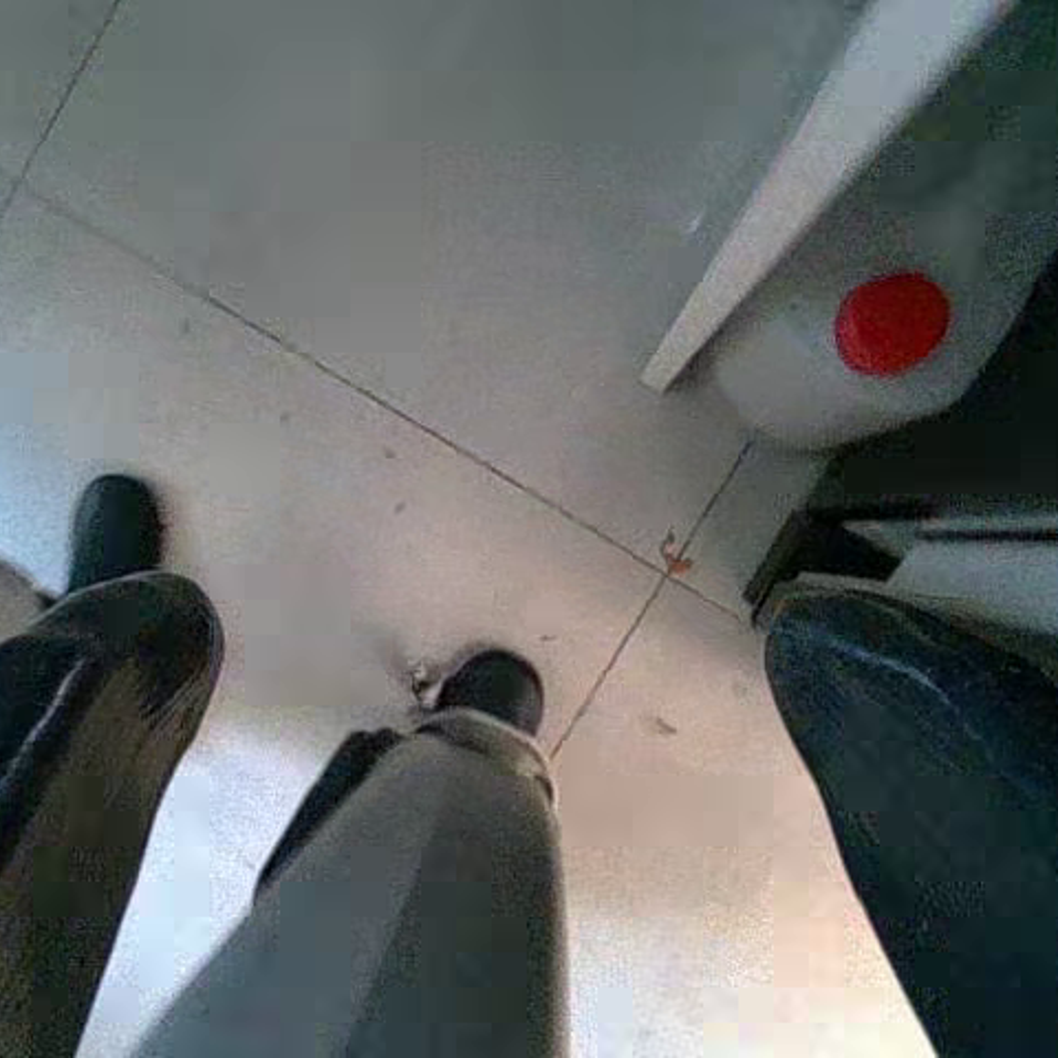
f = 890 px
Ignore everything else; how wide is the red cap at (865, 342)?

I'd estimate 5.6 cm.

